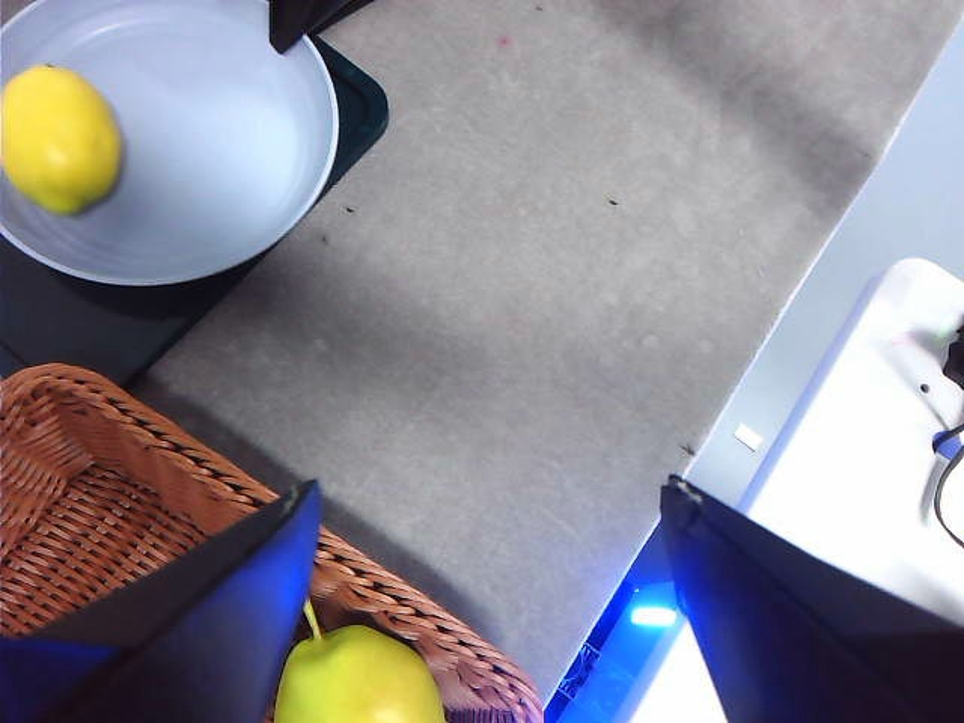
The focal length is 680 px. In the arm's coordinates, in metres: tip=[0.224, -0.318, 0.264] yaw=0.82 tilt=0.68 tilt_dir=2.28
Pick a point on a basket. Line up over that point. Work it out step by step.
Basket: at (106, 496)
Spot straight below the gripper: (455, 556)
Offset right in the picture ≈ -0.181 m
Offset up in the picture ≈ 0.032 m
Picture right, in the arm's axes = (cos(yaw), sin(yaw)) = (cos(0.82), sin(0.82)) = (0.682, 0.731)
Picture up, in the arm's axes = (-sin(yaw), cos(yaw)) = (-0.731, 0.682)
Move = offset right × picture right + offset up × picture up = -0.181 × (0.682, 0.731) + 0.032 × (-0.731, 0.682) = (-0.147, -0.110) m
Goal = tip + move = (0.224, -0.318) + (-0.147, -0.110) = (0.077, -0.428) m
Length of the move = √((-0.147)² + (-0.110)²) = 0.184 m
Lined up before the move (within 0.02 m)? 0.184 ≥ 0.02, so no
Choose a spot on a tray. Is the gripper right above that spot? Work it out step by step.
Tray: at (62, 324)
Spot straight below the gripper: (455, 556)
Offset right in the picture ≈ -0.217 m
Offset up in the picture ≈ 0.124 m
Picture right, in the arm's axes = (cos(yaw), sin(yaw)) = (cos(0.82), sin(0.82)) = (0.682, 0.731)
Picture up, in the arm's axes = (-sin(yaw), cos(yaw)) = (-0.731, 0.682)
Move = offset right × picture right + offset up × picture up = -0.217 × (0.682, 0.731) + 0.124 × (-0.731, 0.682) = (-0.239, -0.074) m
Goal = tip + move = (0.224, -0.318) + (-0.239, -0.074) = (-0.015, -0.392) m
Length of the move = √((-0.239)² + (-0.074)²) = 0.250 m
Lined up (within 0.02 m)? 0.250 ≥ 0.02, so no
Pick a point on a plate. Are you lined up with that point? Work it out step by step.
Plate: at (226, 134)
Spot straight below the gripper: (455, 556)
Offset right in the picture ≈ -0.141 m
Offset up in the picture ≈ 0.249 m
Picture right, in the arm's axes = (cos(yaw), sin(yaw)) = (cos(0.82), sin(0.82)) = (0.682, 0.731)
Picture up, in the arm's axes = (-sin(yaw), cos(yaw)) = (-0.731, 0.682)
Move = offset right × picture right + offset up × picture up = -0.141 × (0.682, 0.731) + 0.249 × (-0.731, 0.682) = (-0.278, 0.067) m
Goal = tip + move = (0.224, -0.318) + (-0.278, 0.067) = (-0.054, -0.251) m
Length of the move = √((-0.278)² + 0.067²) = 0.286 m
Lined up (within 0.02 m)? 0.286 ≥ 0.02, so no
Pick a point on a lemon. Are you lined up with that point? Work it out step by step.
Lemon: at (62, 137)
Spot straight below the gripper: (455, 556)
Offset right in the picture ≈ -0.203 m
Offset up in the picture ≈ 0.204 m
Picture right, in the arm's axes = (cos(yaw), sin(yaw)) = (cos(0.82), sin(0.82)) = (0.682, 0.731)
Picture up, in the arm's axes = (-sin(yaw), cos(yaw)) = (-0.731, 0.682)
Move = offset right × picture right + offset up × picture up = -0.203 × (0.682, 0.731) + 0.204 × (-0.731, 0.682) = (-0.288, -0.009) m
Goal = tip + move = (0.224, -0.318) + (-0.288, -0.009) = (-0.064, -0.327) m
Length of the move = √((-0.288)² + (-0.009)²) = 0.288 m
Lined up (within 0.02 m)? 0.288 ≥ 0.02, so no
